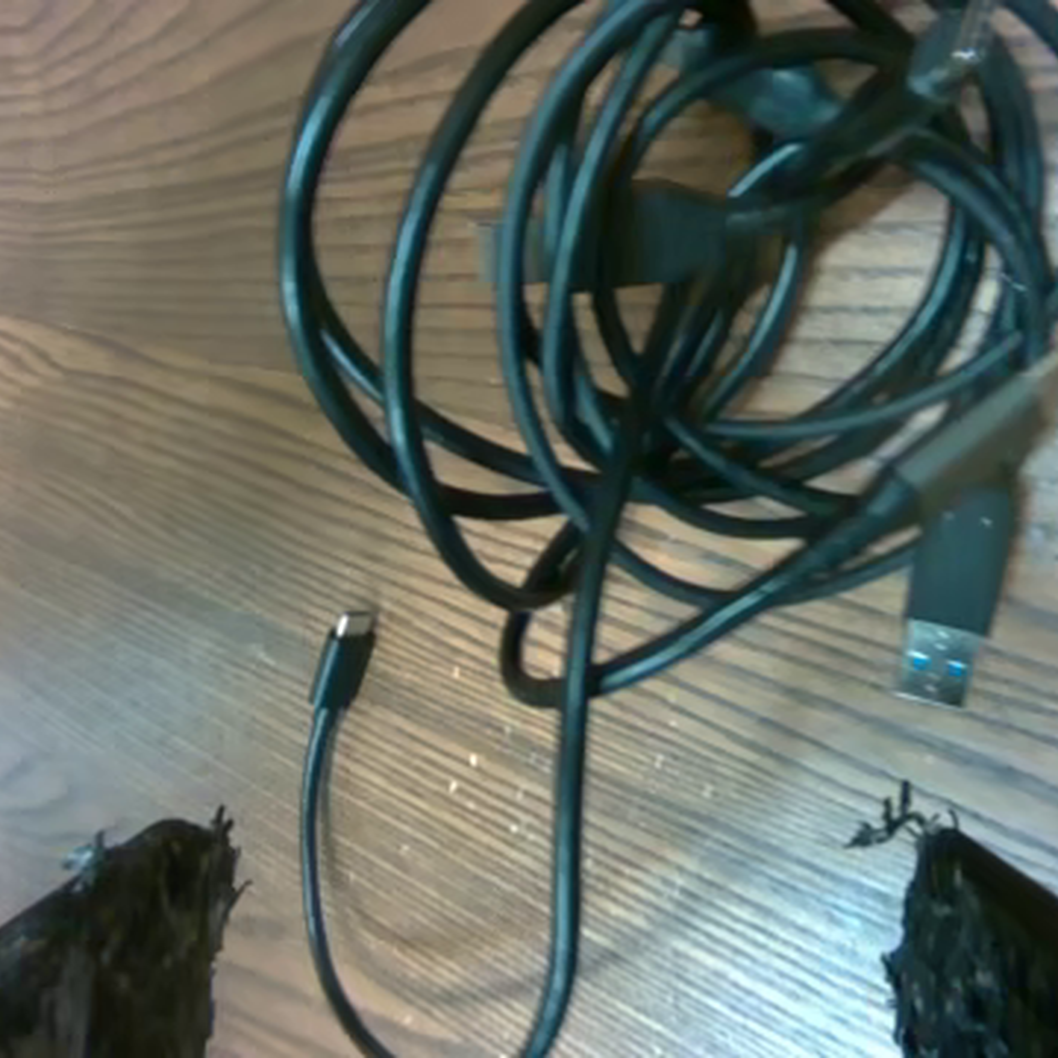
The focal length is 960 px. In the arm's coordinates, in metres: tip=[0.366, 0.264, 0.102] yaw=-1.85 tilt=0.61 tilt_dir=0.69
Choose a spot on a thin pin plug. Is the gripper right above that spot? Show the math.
Thin pin plug: at (354, 633)
Spot straight below the gripper: (853, 655)
Offset right in the picture ~ -0.130 m
Offset up in the picture ~ -0.009 m (as if seen from straight overhead; perspective puts the point's pixel above the landing spot)
Picture right, in the arm's axes = (cos(yaw), sin(yaw)) = (cos(-1.85), sin(-1.85)) = (-0.276, -0.961)
Picture up, in the arm's axes = (-sin(yaw), cos(yaw)) = (0.961, -0.276)
Move = offset right * picture right + offset up * picture up = -0.130 * (-0.276, -0.961) + (-0.009) * (0.961, -0.276) = (0.027, 0.127) m
Goal = tip + move = (0.366, 0.264) + (0.027, 0.127) = (0.393, 0.391) m
Length of the move = sqrt(0.027**2 + 0.127**2) = 0.130 m
Lined up (within 0.02 m)? 0.130 >= 0.02, so no
